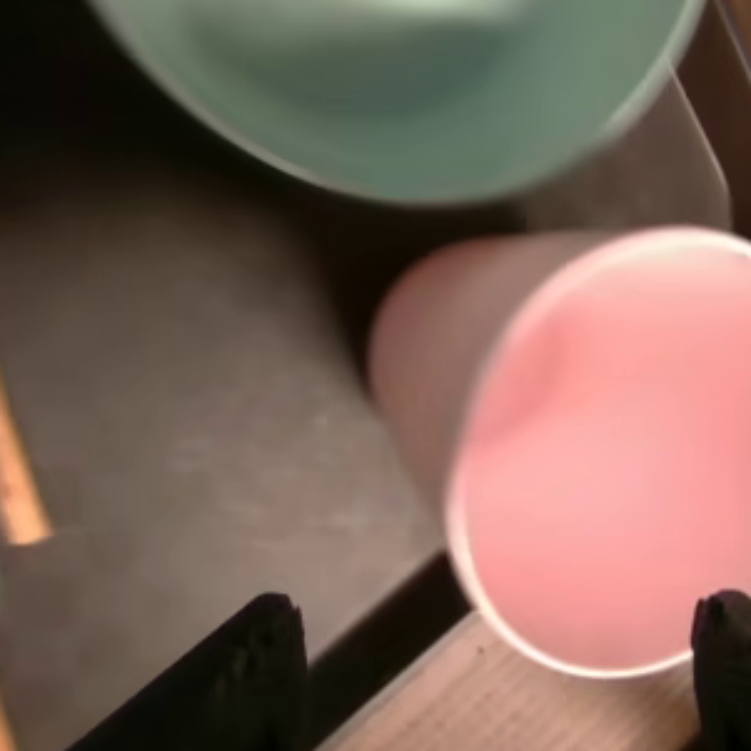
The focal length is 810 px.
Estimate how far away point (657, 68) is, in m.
0.16
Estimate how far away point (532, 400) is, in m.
0.20
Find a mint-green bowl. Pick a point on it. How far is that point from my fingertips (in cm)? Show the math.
Where the fingertips would meet: pixel (484, 635), depth: about 9.5 cm
Mint-green bowl: pixel (422, 43), depth: about 18.7 cm
Forward = object depth - fingertip depth = 18.7 - 9.5 = 9.2 cm
Right of the fingertips: about -1.5 cm
Down from the fingertips: about -10.4 cm
Straight-line distance = sqrt(forward^2 + right^2 + down^2) = sqrt(9.2^2 + (-1.5)^2 + (-10.4)^2) = 14.0 cm
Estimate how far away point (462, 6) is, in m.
0.19
